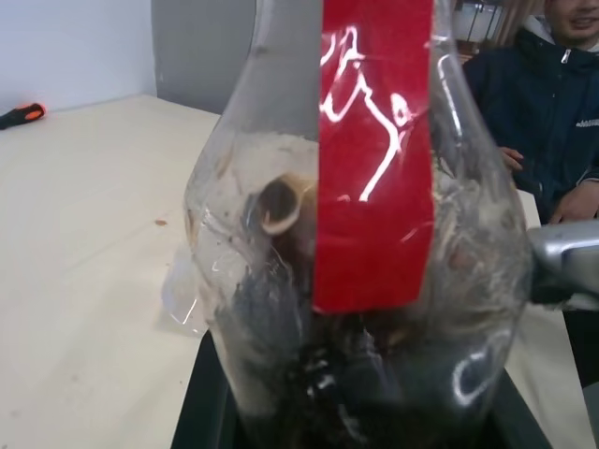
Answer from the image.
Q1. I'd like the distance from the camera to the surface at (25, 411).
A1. roughly 20.2 cm

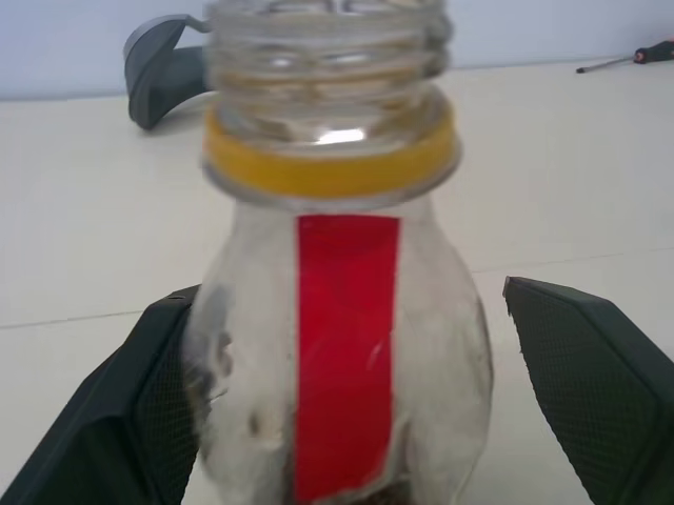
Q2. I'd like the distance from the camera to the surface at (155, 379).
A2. roughly 6.4 cm

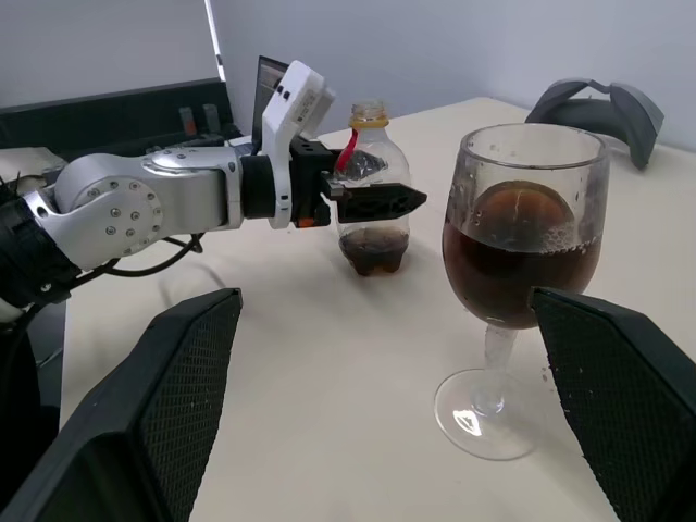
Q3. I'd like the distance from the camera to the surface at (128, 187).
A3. roughly 25.8 cm

